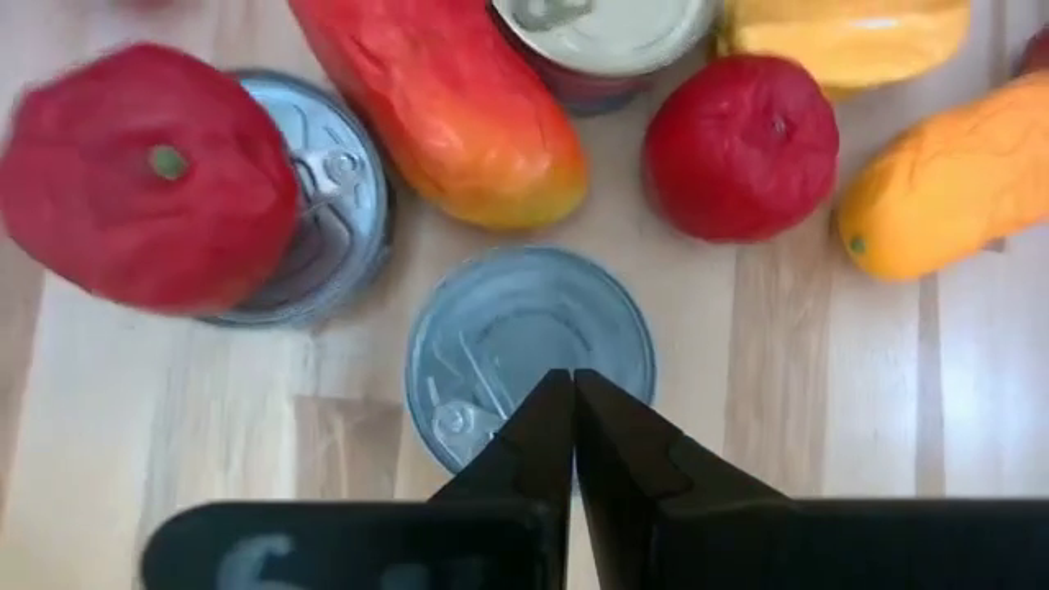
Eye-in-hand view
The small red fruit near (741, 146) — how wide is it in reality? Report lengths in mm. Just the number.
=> 65
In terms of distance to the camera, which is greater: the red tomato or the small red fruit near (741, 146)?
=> small red fruit
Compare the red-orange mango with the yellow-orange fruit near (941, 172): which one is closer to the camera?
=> red-orange mango
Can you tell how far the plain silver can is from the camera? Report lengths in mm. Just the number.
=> 173
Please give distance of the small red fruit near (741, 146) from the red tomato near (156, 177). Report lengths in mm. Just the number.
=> 164
